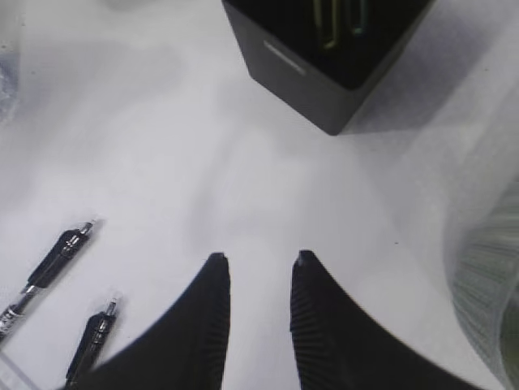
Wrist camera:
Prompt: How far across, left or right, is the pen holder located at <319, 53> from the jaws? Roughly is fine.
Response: right by 4 centimetres

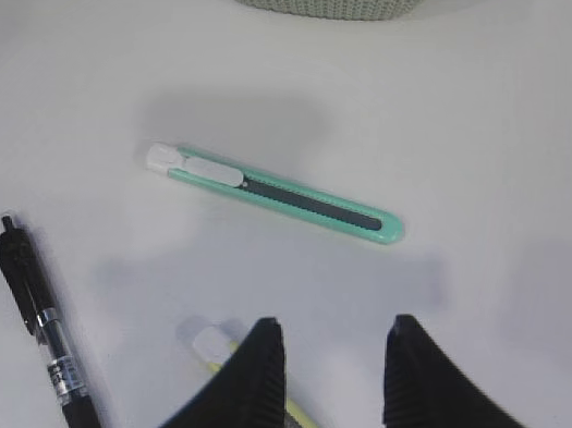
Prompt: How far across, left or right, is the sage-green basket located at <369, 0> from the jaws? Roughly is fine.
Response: right by 2 centimetres

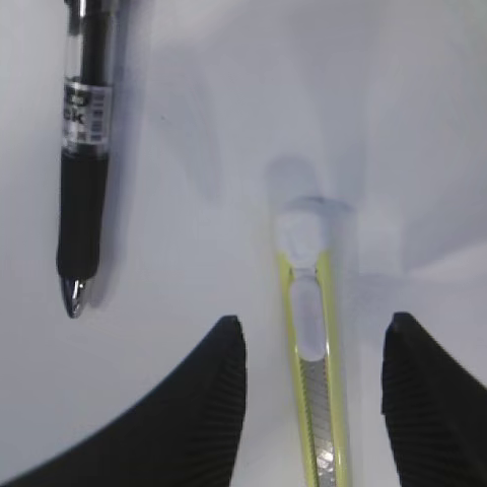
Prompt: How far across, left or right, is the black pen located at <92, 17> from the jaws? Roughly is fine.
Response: left by 5 centimetres

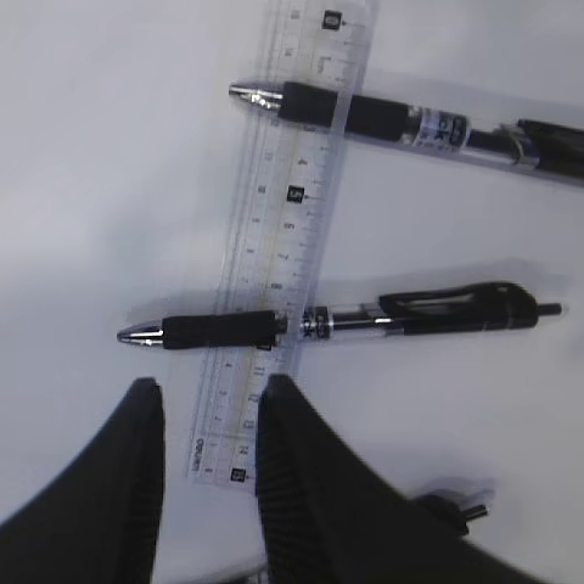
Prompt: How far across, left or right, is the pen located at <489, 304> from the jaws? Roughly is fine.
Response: right by 9 centimetres

